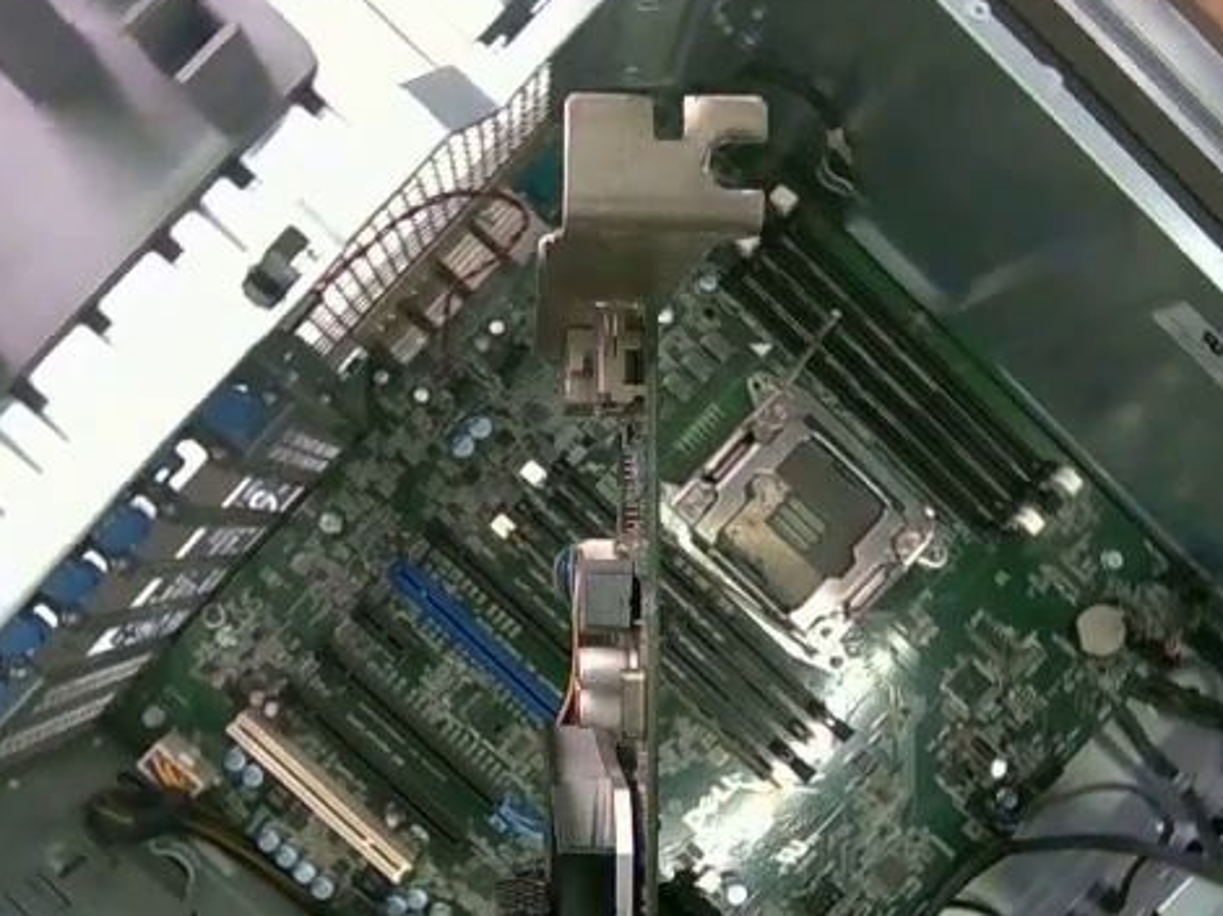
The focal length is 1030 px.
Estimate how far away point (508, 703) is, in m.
0.391
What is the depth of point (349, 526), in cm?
38.6
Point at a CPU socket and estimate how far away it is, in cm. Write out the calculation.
Location: (789, 513)
Endpoints: (724, 444), (877, 597)
Size in the image = √((877 − 724)² + (597 − 444)²) = 216 px
True size ≈ 8.2 cm
Depth = focal length × true size / size in the image = 1030 × 8.2 / 216 = 39.1 cm
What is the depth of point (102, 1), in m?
0.385
